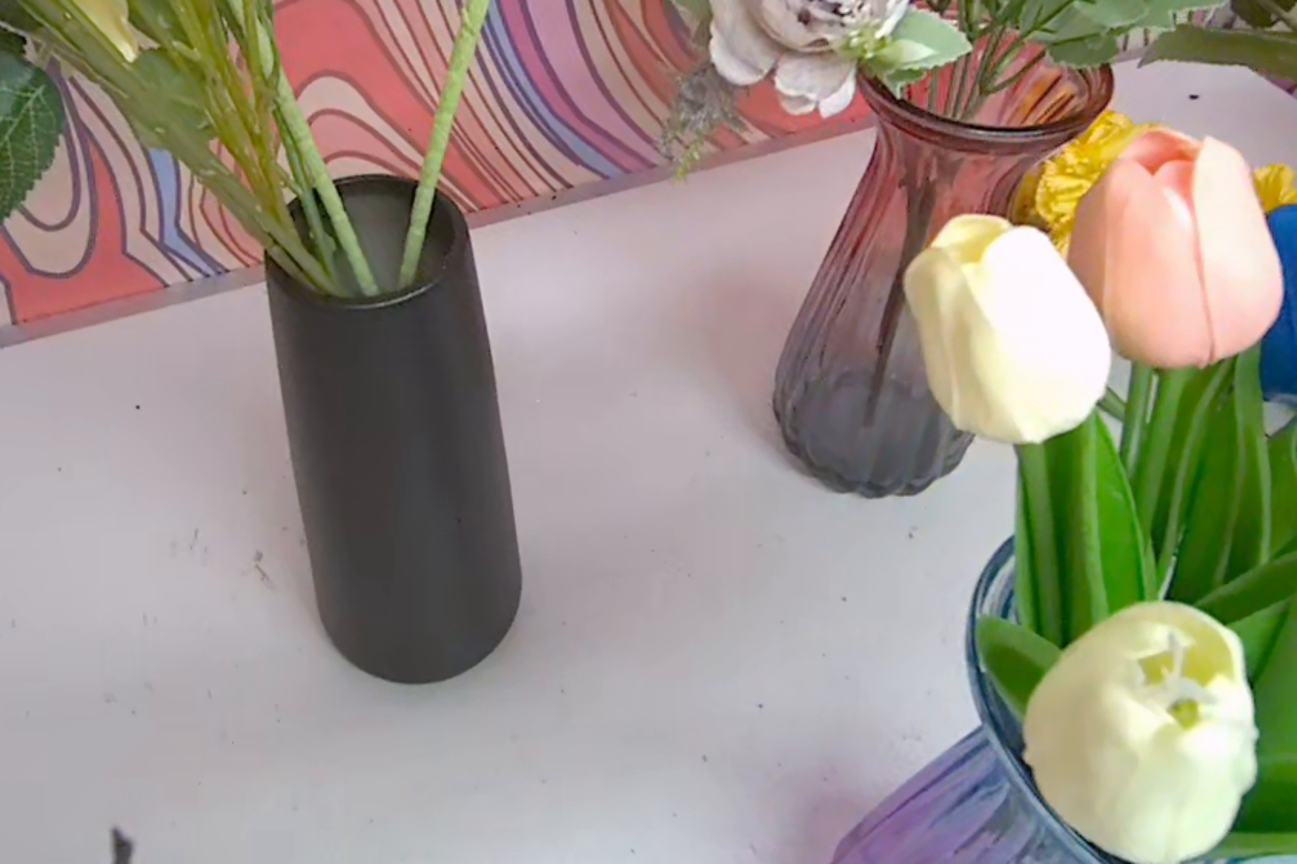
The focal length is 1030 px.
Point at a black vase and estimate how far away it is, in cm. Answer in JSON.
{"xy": [395, 441], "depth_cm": 36.7}
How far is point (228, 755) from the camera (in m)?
0.454
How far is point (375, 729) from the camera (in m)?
0.461
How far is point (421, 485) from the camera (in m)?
0.382
